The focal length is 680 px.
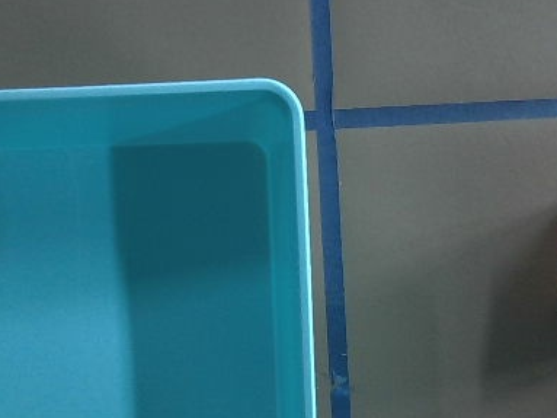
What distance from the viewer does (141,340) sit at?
339 mm

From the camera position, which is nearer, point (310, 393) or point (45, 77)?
point (310, 393)

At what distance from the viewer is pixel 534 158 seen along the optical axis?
1.154ft

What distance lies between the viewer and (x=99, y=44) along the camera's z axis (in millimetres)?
343

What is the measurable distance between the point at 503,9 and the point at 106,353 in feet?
0.877

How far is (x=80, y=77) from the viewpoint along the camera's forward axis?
0.342m

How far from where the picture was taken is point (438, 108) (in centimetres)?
35.0

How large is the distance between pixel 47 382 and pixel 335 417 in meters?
0.148

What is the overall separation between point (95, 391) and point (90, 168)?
0.112 metres

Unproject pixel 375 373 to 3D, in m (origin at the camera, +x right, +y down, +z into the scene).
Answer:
(0.051, 0.085, 0.347)

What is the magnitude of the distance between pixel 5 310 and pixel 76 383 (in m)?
0.051

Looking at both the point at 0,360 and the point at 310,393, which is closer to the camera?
the point at 310,393

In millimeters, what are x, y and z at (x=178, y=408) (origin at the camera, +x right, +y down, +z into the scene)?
(-51, 101, 340)

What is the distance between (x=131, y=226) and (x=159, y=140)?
0.045 meters

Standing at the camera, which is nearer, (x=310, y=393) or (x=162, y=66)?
(x=310, y=393)

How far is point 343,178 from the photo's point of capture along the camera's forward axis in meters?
0.348

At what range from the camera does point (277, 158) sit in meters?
0.332

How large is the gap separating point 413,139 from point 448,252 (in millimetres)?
61

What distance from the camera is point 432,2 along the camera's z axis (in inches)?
13.79

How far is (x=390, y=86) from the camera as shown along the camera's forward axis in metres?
0.349

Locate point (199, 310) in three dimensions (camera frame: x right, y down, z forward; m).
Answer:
(-0.040, 0.052, 0.341)
